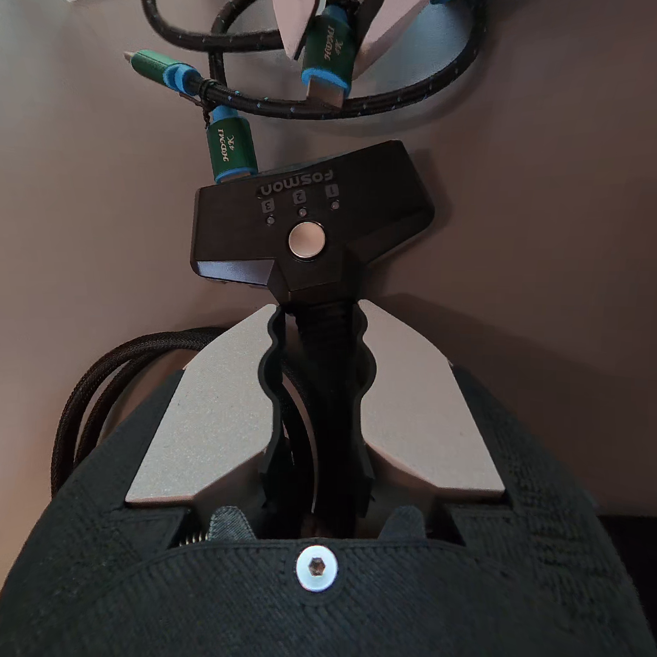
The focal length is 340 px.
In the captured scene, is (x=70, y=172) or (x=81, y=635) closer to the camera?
(x=81, y=635)

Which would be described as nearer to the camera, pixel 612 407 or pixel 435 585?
pixel 435 585

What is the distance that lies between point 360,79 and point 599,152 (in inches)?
4.52

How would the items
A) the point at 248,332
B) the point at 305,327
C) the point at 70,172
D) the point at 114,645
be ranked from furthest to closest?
the point at 70,172, the point at 305,327, the point at 248,332, the point at 114,645

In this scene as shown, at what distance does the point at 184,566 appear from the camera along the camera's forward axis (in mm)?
49

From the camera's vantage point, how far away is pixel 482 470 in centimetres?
6.7

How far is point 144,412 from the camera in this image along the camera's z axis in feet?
0.259

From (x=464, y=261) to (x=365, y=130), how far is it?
0.085m

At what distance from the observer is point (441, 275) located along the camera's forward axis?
142 millimetres

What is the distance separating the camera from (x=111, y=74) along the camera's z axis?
249 mm

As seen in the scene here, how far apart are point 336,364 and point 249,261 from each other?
2.11 inches

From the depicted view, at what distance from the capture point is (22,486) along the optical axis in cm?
18.1

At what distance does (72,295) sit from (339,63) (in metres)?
0.195

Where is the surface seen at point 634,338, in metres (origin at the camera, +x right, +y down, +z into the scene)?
(0.102, 0.003, 0.117)

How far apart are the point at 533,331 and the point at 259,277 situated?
106 mm

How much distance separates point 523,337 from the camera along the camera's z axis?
127 millimetres

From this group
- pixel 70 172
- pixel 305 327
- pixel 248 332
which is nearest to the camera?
pixel 248 332

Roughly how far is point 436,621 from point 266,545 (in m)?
0.025

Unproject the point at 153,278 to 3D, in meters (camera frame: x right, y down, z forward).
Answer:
(-0.098, -0.028, 0.189)

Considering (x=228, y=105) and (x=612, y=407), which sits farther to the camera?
(x=228, y=105)

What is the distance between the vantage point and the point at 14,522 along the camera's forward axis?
6.97 inches

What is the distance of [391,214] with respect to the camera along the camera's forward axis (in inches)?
5.25

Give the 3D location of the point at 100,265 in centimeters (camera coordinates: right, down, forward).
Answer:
(-13.9, -3.9, 20.4)
